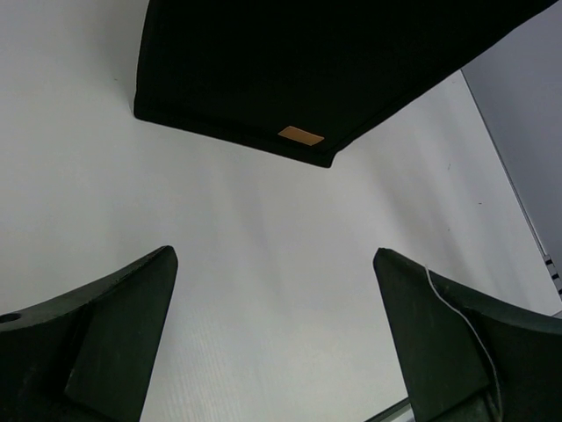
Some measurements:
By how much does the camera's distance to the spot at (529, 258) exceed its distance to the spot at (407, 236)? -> About 12.9 centimeters further away.
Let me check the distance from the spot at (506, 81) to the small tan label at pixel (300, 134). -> Around 62.1 centimeters.
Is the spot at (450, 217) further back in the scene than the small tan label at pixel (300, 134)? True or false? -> true
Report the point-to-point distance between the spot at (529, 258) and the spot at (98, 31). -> Close to 76.3 centimeters.
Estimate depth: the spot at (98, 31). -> It's roughly 38.1 centimeters from the lens.
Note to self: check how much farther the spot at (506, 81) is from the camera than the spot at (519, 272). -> The spot at (506, 81) is 15.8 centimeters farther back.
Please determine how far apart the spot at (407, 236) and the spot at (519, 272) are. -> That's roughly 26.5 centimeters.
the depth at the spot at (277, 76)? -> It's about 31.8 centimeters away.
